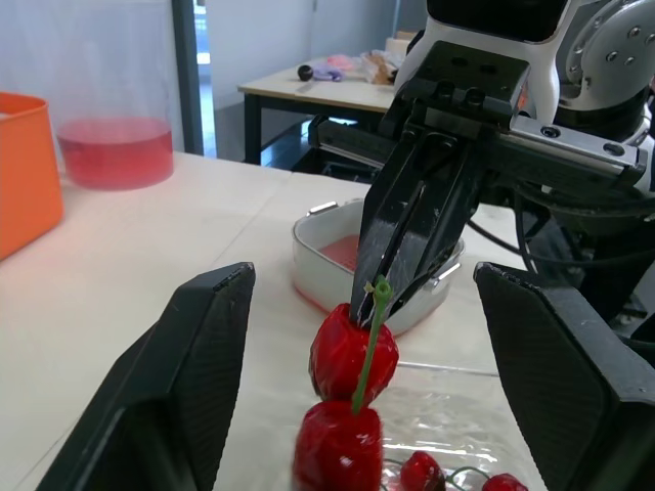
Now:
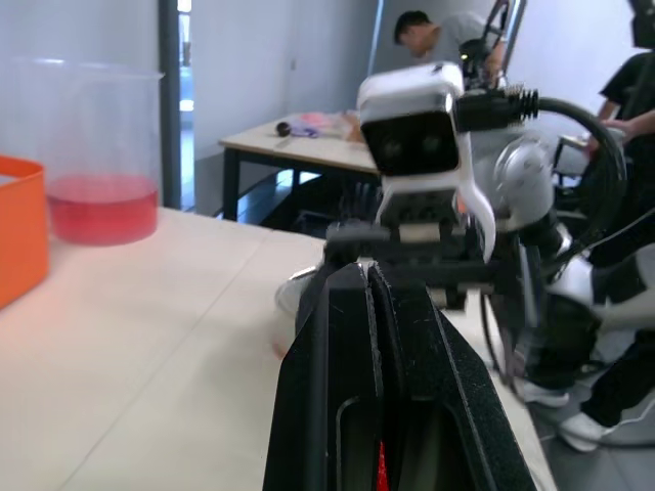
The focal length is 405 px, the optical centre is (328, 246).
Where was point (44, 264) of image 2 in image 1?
[58, 207]
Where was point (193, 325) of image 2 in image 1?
[210, 265]
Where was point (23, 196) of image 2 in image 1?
[26, 133]
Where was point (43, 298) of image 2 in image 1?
[59, 240]
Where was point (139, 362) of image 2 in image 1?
[154, 301]
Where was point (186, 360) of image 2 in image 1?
hidden
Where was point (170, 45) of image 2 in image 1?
out of view
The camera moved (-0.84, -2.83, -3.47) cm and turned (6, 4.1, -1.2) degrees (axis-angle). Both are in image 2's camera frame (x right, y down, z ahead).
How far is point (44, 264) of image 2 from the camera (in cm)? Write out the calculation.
Match in image 1: (58, 207)
Lens distortion: small
Without the rotation = (58, 207) rotated by (-6, -4.1, 1.2) degrees = (16, 242)
Disparity in x = 16 - 44 = -28 px
Pixels from centre = 16 - 328 = -312 px
Depth = (focal length × move right - pixels from centre × move ahead) / disparity = (405 × (-0.84) - (-312) × (-3.47)) / (-28) = (-340.2 - 1082.64) / (-28) = -1422.84 / (-28) = 50.8 cm
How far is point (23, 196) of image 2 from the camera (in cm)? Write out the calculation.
Match in image 1: (26, 133)
Lens distortion: small
Without the rotation = (26, 133) rotated by (-6, -4.1, 1.2) degrees = (-11, 166)
Disparity in x = -11 - 23 = -34 px
Pixels from centre = -11 - 328 = -339 px
Depth = (focal length × move right - pixels from centre × move ahead) / disparity = (405 × (-0.84) - (-339) × (-3.47)) / (-34) = (-340.2 - 1176.33) / (-34) = -1516.53 / (-34) = 44.6 cm
